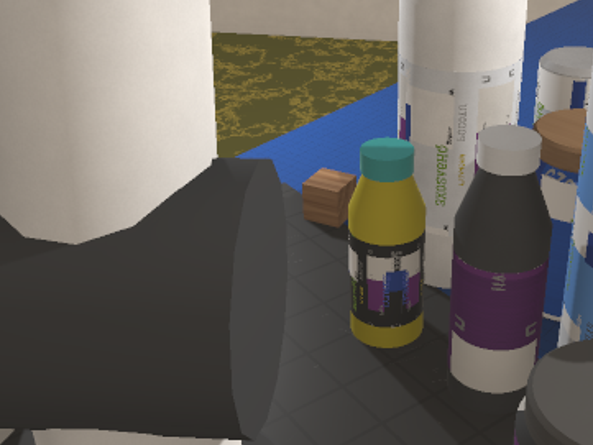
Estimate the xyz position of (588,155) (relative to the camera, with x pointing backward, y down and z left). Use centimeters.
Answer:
(-38.1, -3.2, -13.8)

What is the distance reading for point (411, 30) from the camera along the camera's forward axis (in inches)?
18.66

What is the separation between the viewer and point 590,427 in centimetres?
28.3

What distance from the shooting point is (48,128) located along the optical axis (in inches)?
9.58

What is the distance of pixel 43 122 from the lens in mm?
243

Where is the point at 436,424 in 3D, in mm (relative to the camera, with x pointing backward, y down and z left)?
(-436, 106, -74)

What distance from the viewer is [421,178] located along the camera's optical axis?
0.51 metres

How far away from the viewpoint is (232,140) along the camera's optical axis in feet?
8.35

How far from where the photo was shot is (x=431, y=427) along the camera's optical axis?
17.11 inches

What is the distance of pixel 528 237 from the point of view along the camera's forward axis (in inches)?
15.23

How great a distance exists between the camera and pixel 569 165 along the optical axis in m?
0.45

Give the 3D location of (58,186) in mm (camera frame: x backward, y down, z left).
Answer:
(-249, -11, 69)
